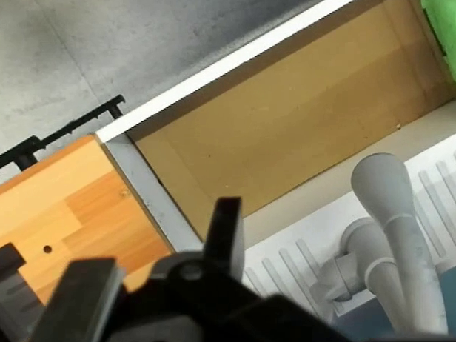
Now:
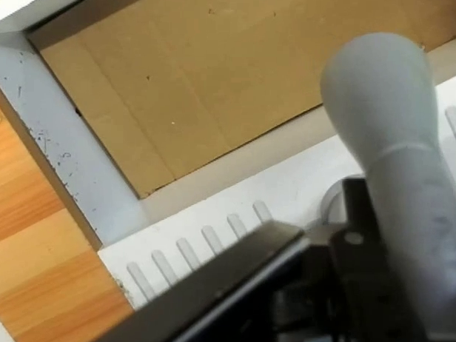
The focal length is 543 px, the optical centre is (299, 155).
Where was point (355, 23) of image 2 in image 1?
[352, 110]
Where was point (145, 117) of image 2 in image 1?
[206, 183]
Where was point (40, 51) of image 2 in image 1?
[135, 142]
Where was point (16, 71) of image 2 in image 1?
[127, 159]
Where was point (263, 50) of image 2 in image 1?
[289, 132]
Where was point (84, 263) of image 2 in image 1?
hidden
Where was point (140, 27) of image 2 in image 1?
[204, 122]
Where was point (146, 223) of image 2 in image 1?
hidden
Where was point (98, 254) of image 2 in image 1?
hidden
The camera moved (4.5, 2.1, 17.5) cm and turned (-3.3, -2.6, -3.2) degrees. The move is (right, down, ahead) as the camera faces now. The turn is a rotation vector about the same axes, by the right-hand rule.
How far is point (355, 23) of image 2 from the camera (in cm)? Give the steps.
In image 1: (352, 110)
Lens distortion: small
Corrected for the turn = (352, 110) rotated by (3.3, 2.6, 3.2) degrees = (381, 82)
Disparity in y = 82 - 23 = 59 px
Pixels from centre = 82 - 155 = -73 px
Depth = (focal length * move down - pixels from centre * move ahead) / disparity = (543 * 2.1 - (-73) * 17.5) / 59 = (1140.3 - (-1277.5)) / 59 = 2417.8 / 59 = 41.0 cm
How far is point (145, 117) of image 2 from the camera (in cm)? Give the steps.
In image 1: (206, 183)
Lens distortion: small
Corrected for the turn = (206, 183) rotated by (3.3, 2.6, 3.2) degrees = (231, 147)
Disparity in x = 231 - 145 = 86 px
Pixels from centre = 231 - 299 = -68 px
Depth = (focal length * move right - pixels from centre * move ahead) / disparity = (543 * 4.5 - (-68) * 17.5) / 86 = (2443.5 - (-1190)) / 86 = 3633.5 / 86 = 42.2 cm
